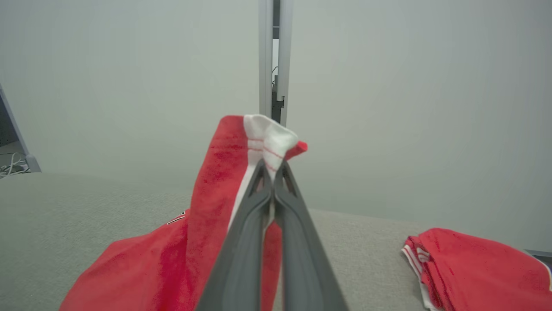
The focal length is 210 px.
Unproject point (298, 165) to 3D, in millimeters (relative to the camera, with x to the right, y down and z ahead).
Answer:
(81, -21, 715)

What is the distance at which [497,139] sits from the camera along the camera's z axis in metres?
0.560

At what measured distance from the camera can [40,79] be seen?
28.55 inches

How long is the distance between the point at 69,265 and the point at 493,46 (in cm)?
91.0

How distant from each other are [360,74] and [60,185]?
0.741m

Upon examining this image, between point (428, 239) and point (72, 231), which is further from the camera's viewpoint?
point (72, 231)

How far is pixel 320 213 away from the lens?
381 millimetres

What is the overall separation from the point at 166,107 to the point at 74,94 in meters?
0.371

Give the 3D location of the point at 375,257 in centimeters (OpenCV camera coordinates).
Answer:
(13.6, 11.6, 27.9)

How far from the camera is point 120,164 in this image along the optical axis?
0.835m

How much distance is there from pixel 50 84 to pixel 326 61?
0.976m

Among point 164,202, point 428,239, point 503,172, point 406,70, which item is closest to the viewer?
point 428,239

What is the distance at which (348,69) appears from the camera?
1.829ft

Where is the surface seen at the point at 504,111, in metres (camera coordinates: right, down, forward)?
(0.613, -0.160, 0.526)

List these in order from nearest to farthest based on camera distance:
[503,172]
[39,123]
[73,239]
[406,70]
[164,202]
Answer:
[73,239] → [164,202] → [406,70] → [503,172] → [39,123]

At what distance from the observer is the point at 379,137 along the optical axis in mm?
622

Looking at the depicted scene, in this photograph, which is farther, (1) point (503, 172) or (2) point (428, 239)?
(1) point (503, 172)

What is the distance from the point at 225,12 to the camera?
1.774 feet

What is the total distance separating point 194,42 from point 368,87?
502mm

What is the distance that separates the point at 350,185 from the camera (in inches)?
28.04

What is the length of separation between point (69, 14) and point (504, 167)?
1.398 meters

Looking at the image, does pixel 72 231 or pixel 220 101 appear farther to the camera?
pixel 220 101

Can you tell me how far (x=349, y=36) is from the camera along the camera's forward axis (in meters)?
0.522
